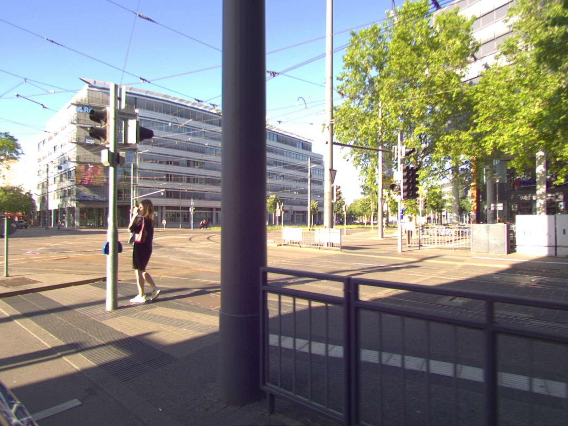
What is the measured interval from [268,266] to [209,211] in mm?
68983

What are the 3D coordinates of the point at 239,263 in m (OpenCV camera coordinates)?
(-1.49, 1.66, 11.88)

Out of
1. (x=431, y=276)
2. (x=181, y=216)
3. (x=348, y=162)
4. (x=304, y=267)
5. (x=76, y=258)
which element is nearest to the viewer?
(x=431, y=276)

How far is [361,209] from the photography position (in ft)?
215

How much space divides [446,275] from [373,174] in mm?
23143

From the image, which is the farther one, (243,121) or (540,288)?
(540,288)

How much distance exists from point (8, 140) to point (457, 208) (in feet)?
240

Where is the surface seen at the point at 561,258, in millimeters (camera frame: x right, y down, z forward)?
(9330, 1474, 12107)

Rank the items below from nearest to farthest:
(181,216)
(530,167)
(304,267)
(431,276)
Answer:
(431,276)
(304,267)
(530,167)
(181,216)

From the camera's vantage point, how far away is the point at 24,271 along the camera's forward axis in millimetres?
9833

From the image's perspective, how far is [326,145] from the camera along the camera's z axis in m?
18.2

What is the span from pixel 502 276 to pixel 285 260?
660 centimetres

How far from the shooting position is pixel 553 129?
37.5ft

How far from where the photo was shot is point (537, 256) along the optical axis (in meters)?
12.6

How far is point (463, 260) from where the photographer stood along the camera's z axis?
1213 centimetres

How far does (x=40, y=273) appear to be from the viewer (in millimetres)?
9467

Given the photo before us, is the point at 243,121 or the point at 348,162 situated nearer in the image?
the point at 243,121

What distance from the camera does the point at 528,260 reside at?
11489 millimetres

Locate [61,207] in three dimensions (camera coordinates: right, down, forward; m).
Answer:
(-43.84, -1.01, 69.06)

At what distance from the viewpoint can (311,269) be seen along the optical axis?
10303 mm

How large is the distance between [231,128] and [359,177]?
39534 millimetres

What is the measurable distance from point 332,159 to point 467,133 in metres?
16.7

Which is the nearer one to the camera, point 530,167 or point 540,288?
point 540,288
